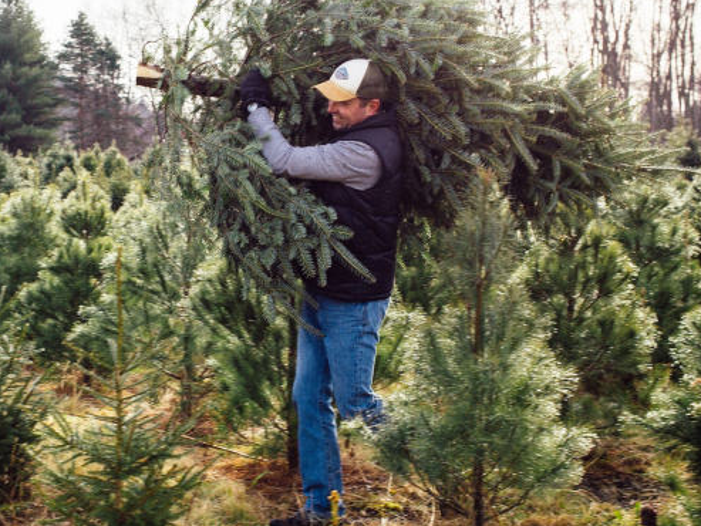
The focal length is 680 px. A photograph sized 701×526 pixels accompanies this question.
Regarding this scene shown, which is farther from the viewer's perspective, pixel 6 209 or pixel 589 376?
pixel 6 209

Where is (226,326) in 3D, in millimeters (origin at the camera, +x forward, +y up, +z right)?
(3990, -369, -723)

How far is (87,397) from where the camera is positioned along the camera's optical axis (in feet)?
19.1

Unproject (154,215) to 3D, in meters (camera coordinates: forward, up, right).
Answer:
(4.77, 0.33, -1.38)

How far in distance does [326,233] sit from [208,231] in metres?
0.76

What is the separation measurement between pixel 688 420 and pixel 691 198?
21.4 ft

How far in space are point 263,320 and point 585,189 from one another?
6.31ft

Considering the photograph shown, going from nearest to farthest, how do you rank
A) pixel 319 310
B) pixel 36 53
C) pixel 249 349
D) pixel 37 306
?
1. pixel 319 310
2. pixel 249 349
3. pixel 37 306
4. pixel 36 53

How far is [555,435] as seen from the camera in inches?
105

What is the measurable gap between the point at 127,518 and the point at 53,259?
3870mm

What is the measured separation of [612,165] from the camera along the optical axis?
3.62 meters

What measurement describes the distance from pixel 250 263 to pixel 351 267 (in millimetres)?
468

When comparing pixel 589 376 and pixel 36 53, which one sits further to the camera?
pixel 36 53

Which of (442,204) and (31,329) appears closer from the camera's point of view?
(442,204)

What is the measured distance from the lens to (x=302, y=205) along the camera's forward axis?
3.09 m

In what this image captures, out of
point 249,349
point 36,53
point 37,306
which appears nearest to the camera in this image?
point 249,349

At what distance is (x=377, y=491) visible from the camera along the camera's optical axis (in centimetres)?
387

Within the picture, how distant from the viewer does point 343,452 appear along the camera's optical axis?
434cm

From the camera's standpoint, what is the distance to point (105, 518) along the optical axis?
2.63 m

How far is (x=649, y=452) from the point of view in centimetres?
433

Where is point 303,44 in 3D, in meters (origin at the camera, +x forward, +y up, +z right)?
(3.36, 1.08, -0.23)

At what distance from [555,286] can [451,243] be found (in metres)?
1.94

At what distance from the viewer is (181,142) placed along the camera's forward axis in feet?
10.7
